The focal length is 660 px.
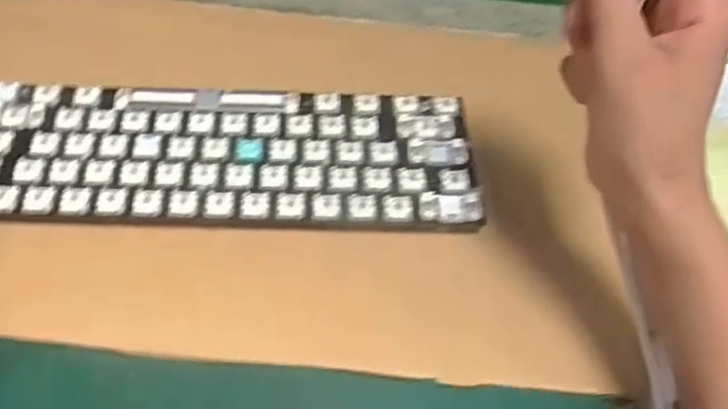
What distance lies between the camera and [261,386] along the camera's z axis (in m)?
0.311

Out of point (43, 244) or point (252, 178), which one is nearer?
point (43, 244)

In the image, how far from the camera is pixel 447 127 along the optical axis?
0.395m

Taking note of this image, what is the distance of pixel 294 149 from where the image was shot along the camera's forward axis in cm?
37.3

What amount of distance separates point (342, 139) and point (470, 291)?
111mm

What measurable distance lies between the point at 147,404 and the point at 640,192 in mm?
234

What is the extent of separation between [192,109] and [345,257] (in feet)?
0.421

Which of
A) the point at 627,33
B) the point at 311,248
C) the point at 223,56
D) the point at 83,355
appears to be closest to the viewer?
the point at 627,33

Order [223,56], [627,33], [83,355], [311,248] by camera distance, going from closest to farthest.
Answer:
[627,33]
[83,355]
[311,248]
[223,56]

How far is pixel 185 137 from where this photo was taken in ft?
1.207

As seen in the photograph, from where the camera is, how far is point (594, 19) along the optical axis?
0.888 feet

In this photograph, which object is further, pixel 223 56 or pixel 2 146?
pixel 223 56

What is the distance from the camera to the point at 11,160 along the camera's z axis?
34.3cm

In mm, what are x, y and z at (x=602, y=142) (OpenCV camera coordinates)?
(95, -25, 279)

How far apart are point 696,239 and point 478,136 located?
0.179 m

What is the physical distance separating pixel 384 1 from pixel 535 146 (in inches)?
6.35

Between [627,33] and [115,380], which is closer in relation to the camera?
[627,33]

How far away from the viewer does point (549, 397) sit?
0.322 metres

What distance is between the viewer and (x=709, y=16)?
0.261m

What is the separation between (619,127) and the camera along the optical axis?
10.67 inches

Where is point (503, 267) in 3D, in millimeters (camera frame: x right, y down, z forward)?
(72, 34, 358)

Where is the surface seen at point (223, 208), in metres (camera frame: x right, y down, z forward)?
(-0.075, 0.002, 0.344)
